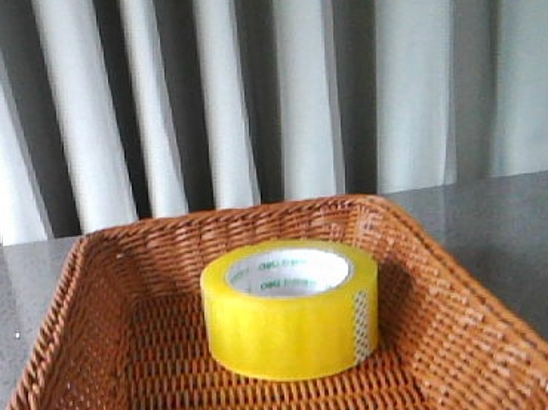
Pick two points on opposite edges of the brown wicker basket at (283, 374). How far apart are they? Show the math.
Physical size ≈ 24.2 cm
Opposite edges: (9, 407), (545, 344)
Apparent size = √((545 − 9)² + (407 − 344)²) = 540 px
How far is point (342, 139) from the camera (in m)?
0.79
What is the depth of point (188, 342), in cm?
49.9
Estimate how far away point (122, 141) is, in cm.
78.2
